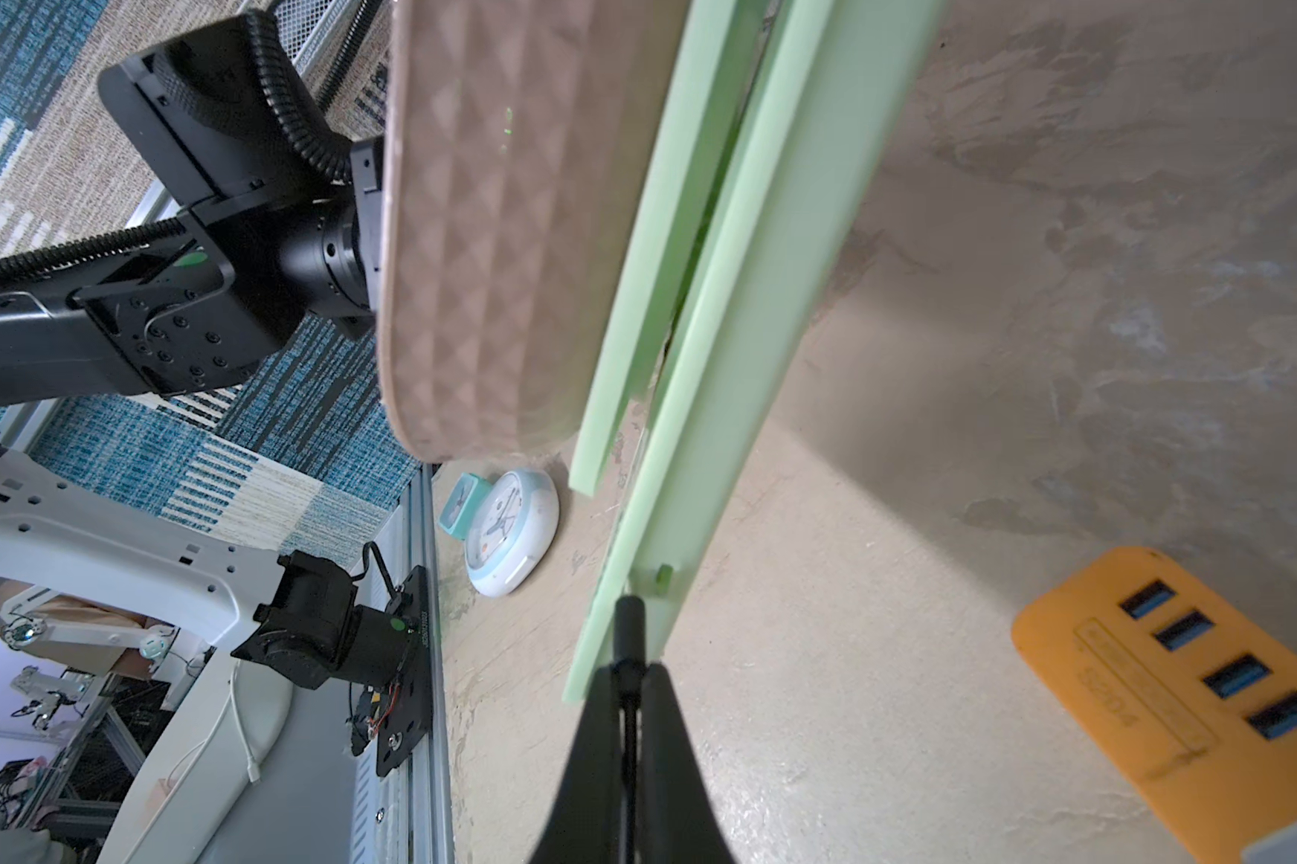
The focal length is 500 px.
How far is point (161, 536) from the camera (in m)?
0.400
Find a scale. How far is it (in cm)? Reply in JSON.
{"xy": [503, 518], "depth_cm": 45.1}
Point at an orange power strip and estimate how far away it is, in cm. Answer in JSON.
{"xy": [1217, 720], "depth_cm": 12.9}
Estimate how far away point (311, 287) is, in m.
0.247
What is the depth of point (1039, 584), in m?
0.191
